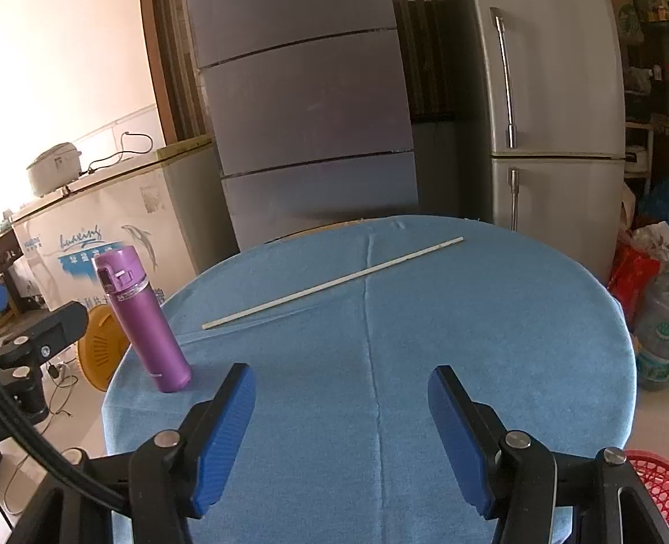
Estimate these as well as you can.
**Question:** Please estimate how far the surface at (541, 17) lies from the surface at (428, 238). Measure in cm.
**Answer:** It comes to 75.9 cm.

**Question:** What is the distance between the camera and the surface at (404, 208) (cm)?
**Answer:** Somewhere near 97.9 cm.

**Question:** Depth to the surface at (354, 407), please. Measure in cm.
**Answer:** Roughly 39.4 cm from the viewpoint.

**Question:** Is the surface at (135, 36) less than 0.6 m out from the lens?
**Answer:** no

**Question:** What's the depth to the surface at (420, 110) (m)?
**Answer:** Roughly 1.480 m.

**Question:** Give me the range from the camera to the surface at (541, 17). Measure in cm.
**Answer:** Its depth is about 67.5 cm.

